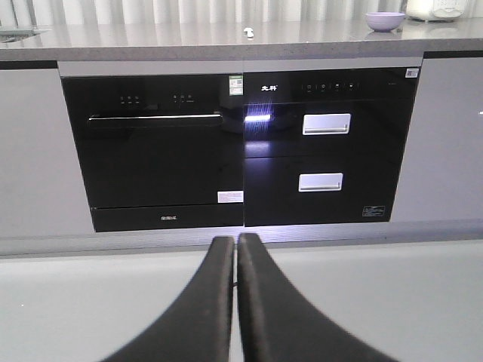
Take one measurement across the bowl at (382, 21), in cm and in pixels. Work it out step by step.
Real size ~ 11.1 cm
Edge pixels: (366, 21), (401, 21)
Apparent size = 401 - 366 = 35 px
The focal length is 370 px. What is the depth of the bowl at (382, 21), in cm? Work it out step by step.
Distance = focal length * real size / apparent size = 370 * 11.1 / 35 = 117.3 cm
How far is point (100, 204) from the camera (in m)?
1.33
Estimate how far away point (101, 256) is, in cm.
144.3
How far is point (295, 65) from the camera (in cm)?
113.2
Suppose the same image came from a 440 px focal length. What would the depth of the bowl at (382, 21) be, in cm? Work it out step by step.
Distance = focal length * real size / apparent size = 440 * 11.1 / 35 = 139.5 cm
